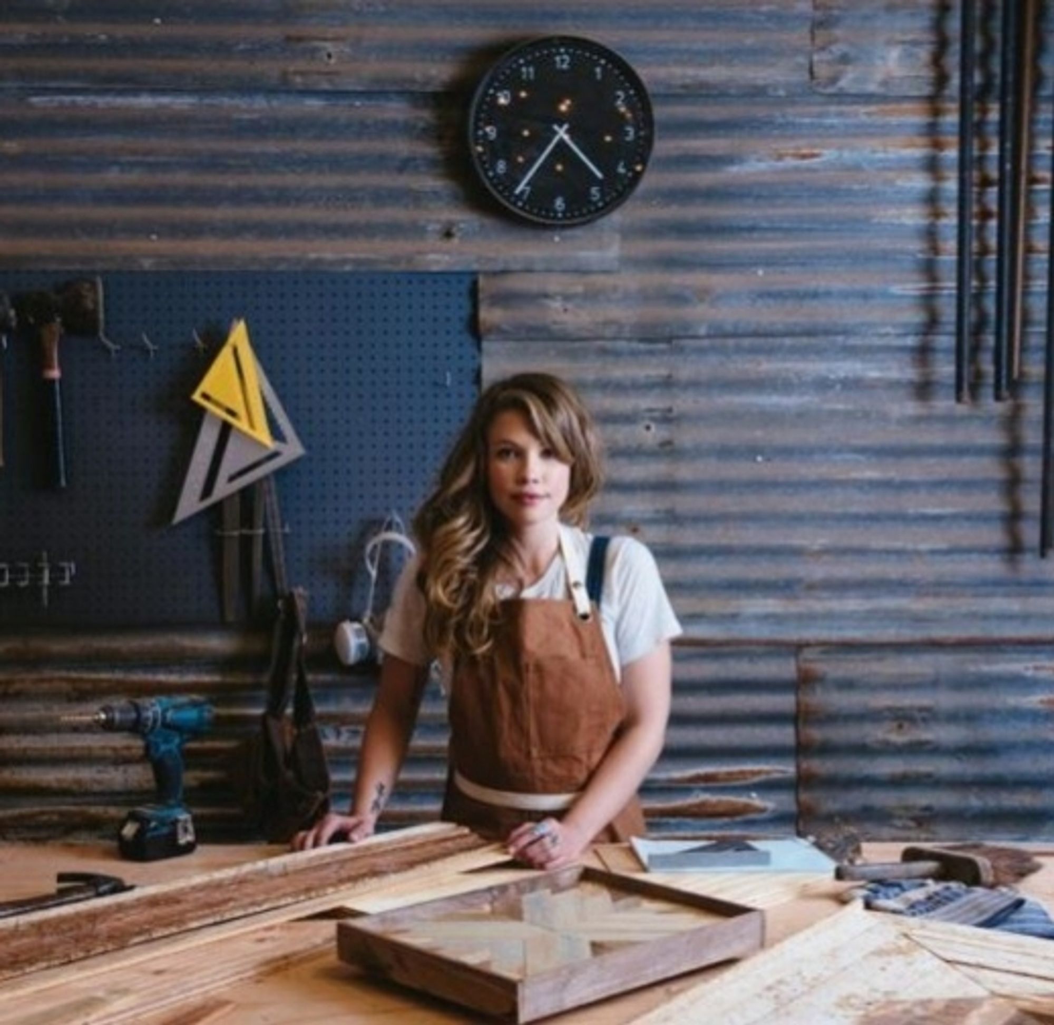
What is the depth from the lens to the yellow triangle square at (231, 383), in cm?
374.8
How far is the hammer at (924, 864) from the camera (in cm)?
206.2
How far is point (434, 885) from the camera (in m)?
2.021
